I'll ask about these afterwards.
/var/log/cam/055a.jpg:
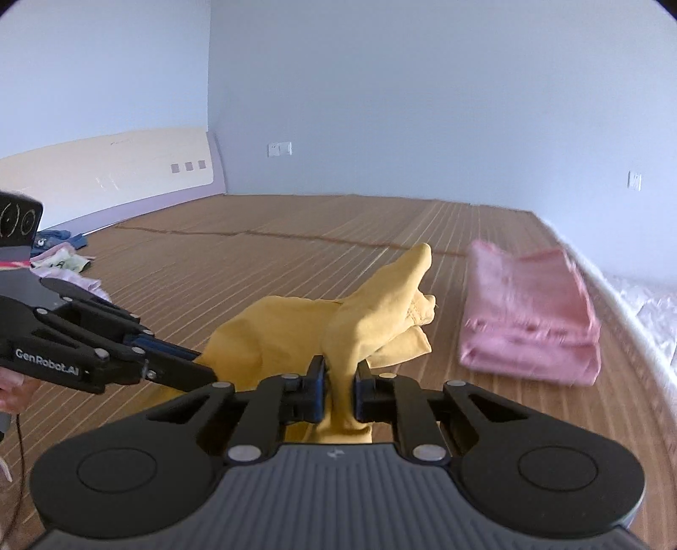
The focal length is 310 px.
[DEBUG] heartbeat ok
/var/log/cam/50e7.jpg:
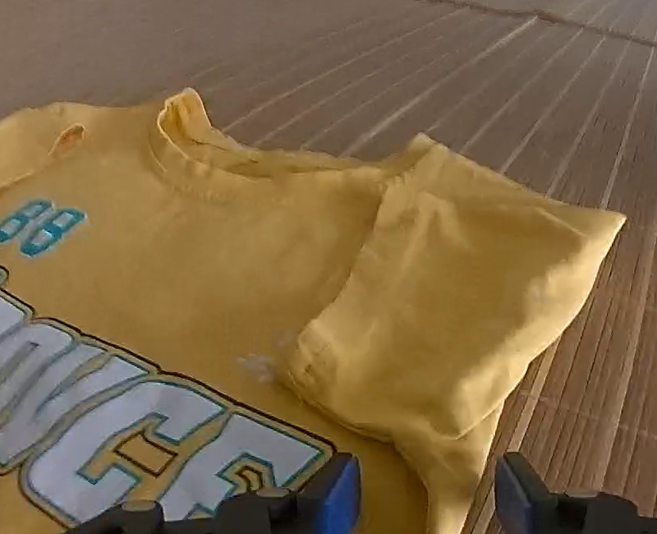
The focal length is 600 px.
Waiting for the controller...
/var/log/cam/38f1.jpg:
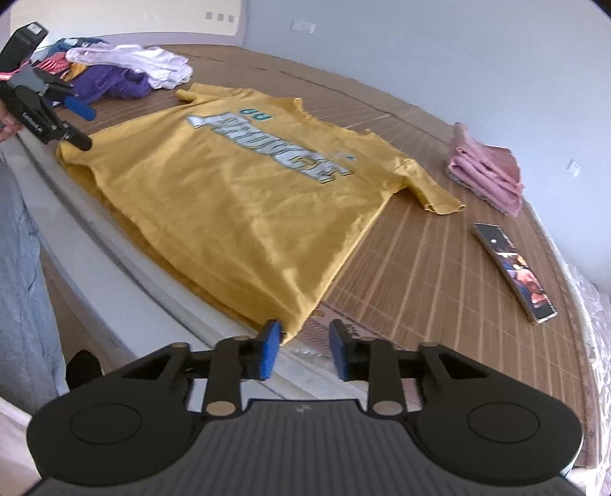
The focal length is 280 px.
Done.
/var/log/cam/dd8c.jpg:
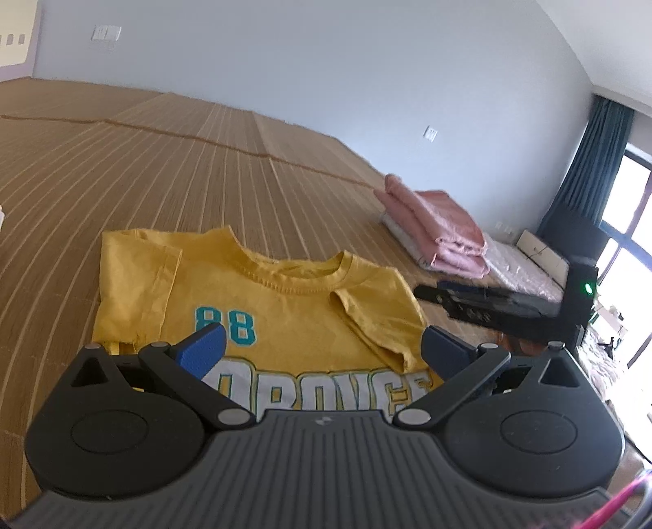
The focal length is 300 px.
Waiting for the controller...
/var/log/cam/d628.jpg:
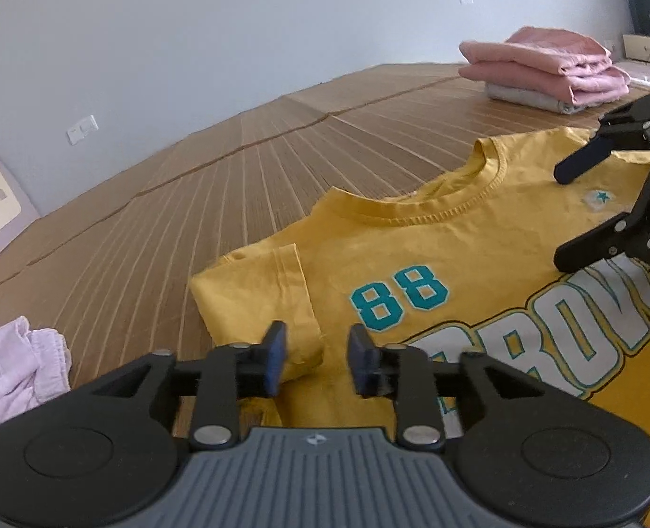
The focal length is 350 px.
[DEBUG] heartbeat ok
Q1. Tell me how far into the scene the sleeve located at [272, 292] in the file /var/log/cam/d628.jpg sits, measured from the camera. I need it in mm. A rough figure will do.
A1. 224

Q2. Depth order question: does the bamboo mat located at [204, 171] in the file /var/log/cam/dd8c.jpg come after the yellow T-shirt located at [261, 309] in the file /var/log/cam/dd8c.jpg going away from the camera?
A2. yes

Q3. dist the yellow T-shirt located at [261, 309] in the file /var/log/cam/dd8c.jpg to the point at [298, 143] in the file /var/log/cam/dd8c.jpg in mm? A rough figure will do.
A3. 895

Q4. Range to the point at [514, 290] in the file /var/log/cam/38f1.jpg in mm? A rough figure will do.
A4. 261

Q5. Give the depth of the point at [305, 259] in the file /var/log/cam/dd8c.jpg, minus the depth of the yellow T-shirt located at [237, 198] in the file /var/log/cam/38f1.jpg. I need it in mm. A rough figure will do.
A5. 131

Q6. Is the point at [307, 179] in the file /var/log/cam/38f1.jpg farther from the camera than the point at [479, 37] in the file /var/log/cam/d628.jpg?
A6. no

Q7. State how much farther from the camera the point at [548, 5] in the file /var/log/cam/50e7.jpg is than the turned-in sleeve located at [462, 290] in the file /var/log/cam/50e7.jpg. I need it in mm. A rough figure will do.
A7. 480

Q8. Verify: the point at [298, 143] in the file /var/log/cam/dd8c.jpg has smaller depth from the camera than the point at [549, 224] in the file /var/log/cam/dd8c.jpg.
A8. yes

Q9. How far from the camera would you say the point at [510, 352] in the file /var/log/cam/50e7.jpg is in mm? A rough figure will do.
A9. 184

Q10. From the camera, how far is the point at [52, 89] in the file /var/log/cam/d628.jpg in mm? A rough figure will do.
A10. 1124

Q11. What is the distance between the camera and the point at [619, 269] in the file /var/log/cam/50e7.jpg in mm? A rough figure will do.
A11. 241

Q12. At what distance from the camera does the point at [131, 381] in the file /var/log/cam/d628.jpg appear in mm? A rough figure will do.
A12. 80

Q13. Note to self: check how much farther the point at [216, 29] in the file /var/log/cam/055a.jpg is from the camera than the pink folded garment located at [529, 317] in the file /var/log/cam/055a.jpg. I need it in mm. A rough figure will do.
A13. 1265

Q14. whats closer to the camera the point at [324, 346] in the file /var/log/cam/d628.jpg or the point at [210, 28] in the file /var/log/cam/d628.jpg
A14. point at [324, 346] in the file /var/log/cam/d628.jpg

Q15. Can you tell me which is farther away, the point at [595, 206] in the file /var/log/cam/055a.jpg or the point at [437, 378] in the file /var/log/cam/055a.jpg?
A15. point at [595, 206] in the file /var/log/cam/055a.jpg

